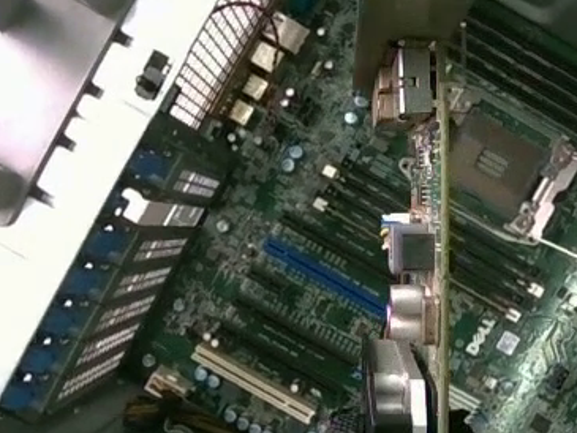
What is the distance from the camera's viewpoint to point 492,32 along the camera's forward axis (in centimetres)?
39.1

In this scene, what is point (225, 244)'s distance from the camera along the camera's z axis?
0.411m

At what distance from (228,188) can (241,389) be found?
13.0 cm

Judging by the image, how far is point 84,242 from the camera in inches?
10.58

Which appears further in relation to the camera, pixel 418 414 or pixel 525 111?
pixel 525 111

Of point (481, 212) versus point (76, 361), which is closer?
point (76, 361)

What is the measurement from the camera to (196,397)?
1.351ft

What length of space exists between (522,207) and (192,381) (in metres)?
0.242

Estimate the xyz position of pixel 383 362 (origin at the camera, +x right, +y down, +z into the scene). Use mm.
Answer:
(21, 32, 135)

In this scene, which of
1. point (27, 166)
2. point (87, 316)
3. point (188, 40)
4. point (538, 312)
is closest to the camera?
point (188, 40)

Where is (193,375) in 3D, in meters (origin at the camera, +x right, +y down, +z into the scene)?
(-0.060, 0.102, 0.405)

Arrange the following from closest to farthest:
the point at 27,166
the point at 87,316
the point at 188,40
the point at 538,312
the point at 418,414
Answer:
the point at 418,414, the point at 188,40, the point at 87,316, the point at 538,312, the point at 27,166

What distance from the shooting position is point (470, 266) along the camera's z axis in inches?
15.40

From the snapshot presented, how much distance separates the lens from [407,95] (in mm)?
131

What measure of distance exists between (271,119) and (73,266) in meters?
0.177

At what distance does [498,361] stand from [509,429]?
0.150ft

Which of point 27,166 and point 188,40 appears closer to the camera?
point 188,40

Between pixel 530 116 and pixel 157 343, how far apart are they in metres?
0.284

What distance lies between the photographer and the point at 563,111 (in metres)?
0.386

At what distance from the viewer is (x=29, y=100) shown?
17.45 inches

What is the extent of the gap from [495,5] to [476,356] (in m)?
0.227

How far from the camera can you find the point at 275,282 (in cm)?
40.4

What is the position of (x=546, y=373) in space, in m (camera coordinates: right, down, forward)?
(0.168, 0.103, 0.385)
